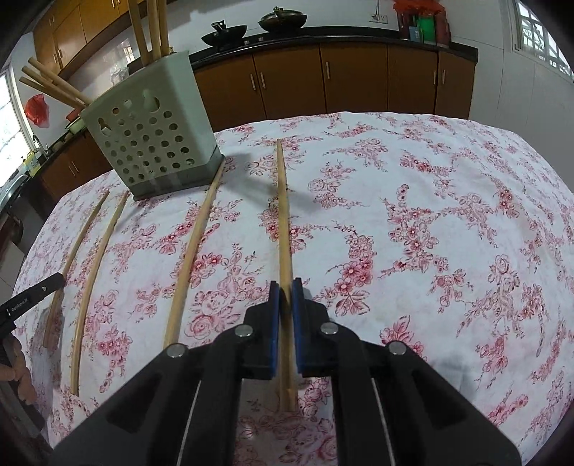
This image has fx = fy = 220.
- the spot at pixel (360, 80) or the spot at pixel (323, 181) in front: spot at pixel (323, 181)
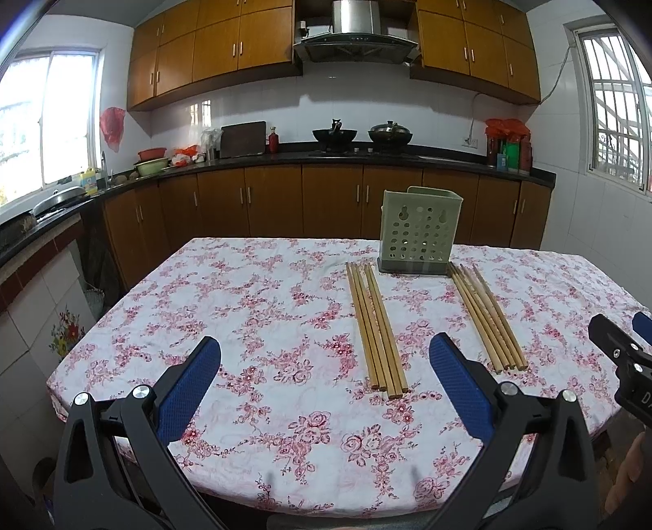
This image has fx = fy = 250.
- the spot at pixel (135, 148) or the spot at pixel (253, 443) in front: spot at pixel (253, 443)
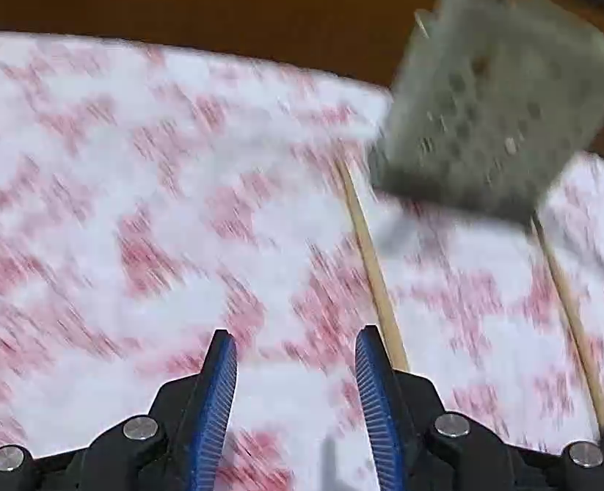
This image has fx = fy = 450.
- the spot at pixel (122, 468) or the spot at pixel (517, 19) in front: spot at pixel (122, 468)
